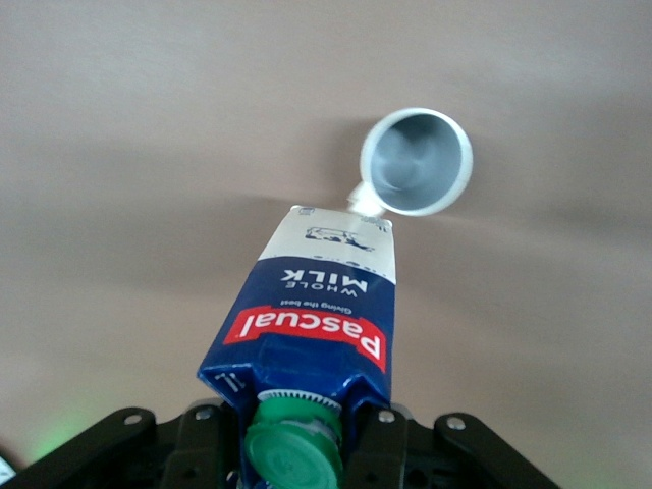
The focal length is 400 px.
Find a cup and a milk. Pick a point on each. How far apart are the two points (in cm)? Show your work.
Cup: pixel (416, 163), depth ≈ 39.4 cm
Milk: pixel (316, 326), depth ≈ 13.2 cm
Offset across the image ≈ 14.4 cm
Depth offset = 39.4 - 13.2 = 26.2 cm
Distance = √(offset across the image² + depth offset²) = √(14.4² + 26.2²) = 29.9 cm
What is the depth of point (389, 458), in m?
0.090
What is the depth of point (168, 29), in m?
0.374
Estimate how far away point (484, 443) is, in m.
0.103
